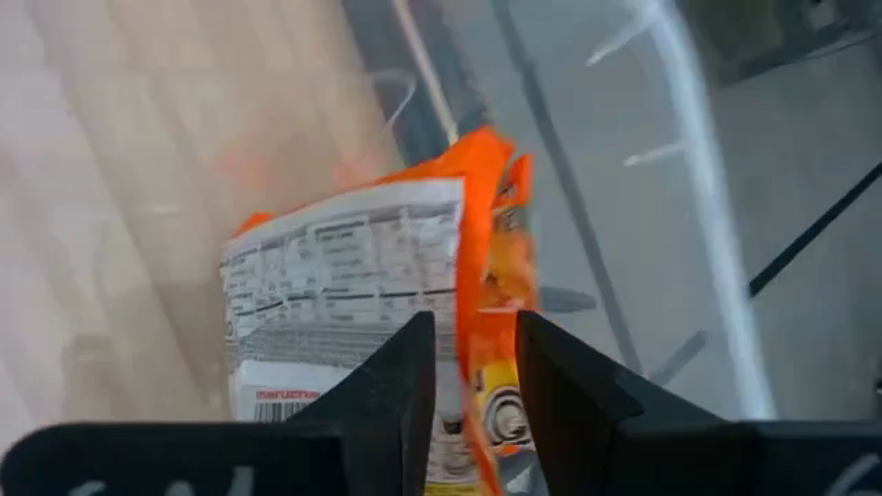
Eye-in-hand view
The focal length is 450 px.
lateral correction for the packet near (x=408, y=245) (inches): left 0.8
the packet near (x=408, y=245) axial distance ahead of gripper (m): 0.023
